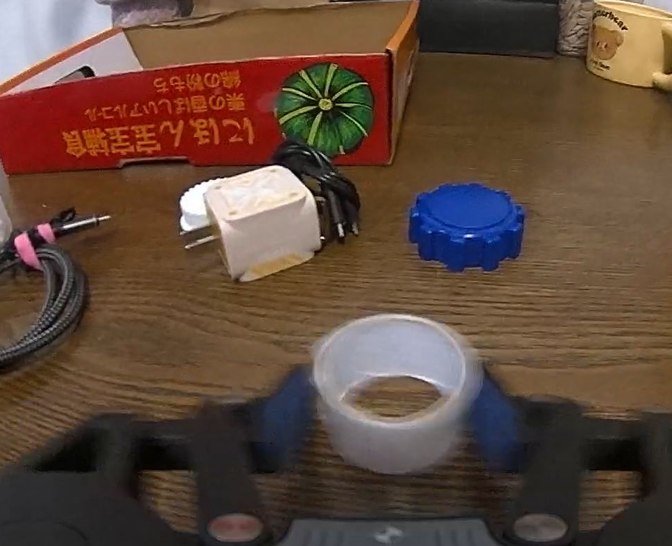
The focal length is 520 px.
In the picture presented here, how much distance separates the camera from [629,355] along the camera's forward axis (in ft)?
0.557

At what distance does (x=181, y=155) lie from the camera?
326mm

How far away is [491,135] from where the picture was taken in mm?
335

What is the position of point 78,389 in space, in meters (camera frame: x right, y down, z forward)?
(-0.102, 0.046, 0.183)

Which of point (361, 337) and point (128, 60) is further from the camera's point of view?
point (128, 60)

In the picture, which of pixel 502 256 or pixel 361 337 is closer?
pixel 361 337

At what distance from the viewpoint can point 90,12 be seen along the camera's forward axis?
0.715m

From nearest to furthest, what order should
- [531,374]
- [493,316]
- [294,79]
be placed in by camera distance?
[531,374] < [493,316] < [294,79]

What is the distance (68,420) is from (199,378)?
0.181 ft

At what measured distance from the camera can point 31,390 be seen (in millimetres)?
183

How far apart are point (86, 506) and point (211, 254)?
0.643ft

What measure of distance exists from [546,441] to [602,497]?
0.065m

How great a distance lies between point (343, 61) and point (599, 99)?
0.263m

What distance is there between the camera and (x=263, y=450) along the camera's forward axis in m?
0.089

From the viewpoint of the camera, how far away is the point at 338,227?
237 millimetres

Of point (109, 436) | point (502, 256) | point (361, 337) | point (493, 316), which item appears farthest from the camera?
point (502, 256)

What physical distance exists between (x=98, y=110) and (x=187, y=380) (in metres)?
0.223

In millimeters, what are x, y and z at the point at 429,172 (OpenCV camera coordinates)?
(54, -59, 296)

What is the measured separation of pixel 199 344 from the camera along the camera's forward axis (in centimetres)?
19.9

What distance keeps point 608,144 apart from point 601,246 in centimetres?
13.5

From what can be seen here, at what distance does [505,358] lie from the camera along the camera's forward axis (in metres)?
0.178

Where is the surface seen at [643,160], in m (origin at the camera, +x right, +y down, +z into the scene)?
(0.203, -0.075, 0.296)

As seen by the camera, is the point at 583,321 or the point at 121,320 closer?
the point at 583,321
